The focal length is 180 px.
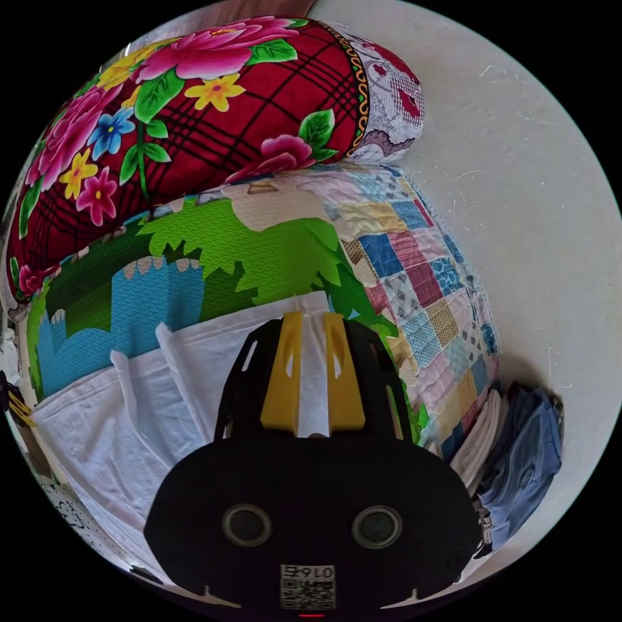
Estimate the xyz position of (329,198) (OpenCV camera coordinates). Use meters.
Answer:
(0.027, -0.189, 0.263)

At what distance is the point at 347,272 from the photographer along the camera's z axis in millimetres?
239

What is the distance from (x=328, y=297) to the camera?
0.725ft

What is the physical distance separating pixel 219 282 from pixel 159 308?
7.8 centimetres

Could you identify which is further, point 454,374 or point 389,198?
point 389,198

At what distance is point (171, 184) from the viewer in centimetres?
15.0

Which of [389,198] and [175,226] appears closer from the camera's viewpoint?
[175,226]

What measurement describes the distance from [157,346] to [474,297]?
1.869ft

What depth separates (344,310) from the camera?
0.225 meters

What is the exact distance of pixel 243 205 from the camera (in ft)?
0.708

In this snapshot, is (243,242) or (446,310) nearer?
(243,242)

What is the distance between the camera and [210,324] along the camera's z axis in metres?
0.177

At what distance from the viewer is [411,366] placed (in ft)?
0.787

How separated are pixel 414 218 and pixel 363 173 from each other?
146 mm

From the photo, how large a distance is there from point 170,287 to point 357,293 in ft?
0.762

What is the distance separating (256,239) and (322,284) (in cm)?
10.1

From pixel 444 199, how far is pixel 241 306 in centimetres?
47.3

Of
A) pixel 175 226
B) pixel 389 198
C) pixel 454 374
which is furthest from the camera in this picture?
pixel 389 198

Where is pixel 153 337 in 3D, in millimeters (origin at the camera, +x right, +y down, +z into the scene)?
(-175, 25, 154)

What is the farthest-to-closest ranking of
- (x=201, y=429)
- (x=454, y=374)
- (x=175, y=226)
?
1. (x=454, y=374)
2. (x=175, y=226)
3. (x=201, y=429)

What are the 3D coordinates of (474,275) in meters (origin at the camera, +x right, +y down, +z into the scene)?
(0.372, -0.089, 0.314)

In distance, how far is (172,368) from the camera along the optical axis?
0.506 feet

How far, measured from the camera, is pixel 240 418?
0.059m
